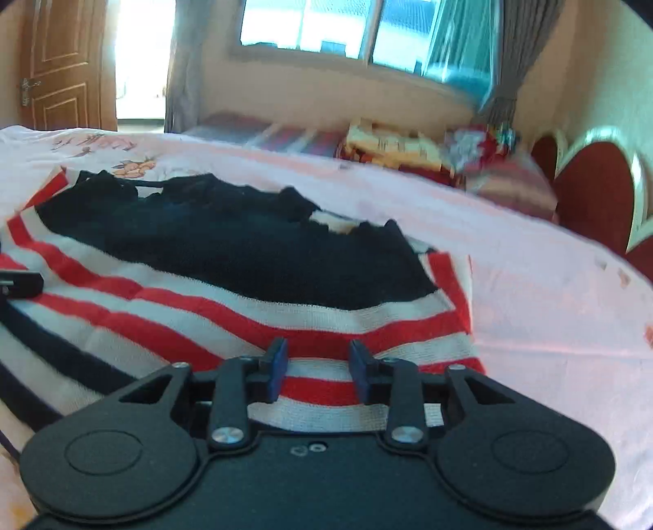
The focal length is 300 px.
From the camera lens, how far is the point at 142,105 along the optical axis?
2720 mm

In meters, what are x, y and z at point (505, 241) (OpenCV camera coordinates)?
(0.226, -0.044, 0.323)

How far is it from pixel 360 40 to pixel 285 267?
1.889 meters

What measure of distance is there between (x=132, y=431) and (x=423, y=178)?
120.4 cm

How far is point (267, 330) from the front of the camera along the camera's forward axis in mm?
159

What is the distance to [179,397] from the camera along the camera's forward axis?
0.240 ft

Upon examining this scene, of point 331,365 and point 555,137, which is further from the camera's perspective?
point 555,137

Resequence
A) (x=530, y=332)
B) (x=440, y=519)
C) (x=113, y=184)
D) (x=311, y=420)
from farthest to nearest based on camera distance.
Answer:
(x=113, y=184) > (x=530, y=332) > (x=311, y=420) > (x=440, y=519)

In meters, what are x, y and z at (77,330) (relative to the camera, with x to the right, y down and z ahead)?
(-0.133, 0.029, 0.124)

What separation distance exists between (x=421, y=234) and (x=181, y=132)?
1792 millimetres

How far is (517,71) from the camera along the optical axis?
112.8 centimetres

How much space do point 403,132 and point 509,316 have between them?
1441 millimetres

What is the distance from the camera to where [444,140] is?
54.61 inches

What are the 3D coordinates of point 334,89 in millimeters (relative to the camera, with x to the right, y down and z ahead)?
(69, -1059, 1479)

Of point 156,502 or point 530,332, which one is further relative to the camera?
point 530,332

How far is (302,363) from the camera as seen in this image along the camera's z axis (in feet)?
0.488

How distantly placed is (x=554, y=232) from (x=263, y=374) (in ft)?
1.643

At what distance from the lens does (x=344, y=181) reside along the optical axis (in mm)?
351

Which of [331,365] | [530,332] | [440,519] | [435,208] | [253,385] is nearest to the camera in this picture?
[440,519]

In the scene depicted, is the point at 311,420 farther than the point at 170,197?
No

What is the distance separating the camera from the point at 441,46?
59.61 inches

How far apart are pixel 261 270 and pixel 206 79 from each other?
75.07 inches

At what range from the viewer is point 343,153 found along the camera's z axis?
1121mm
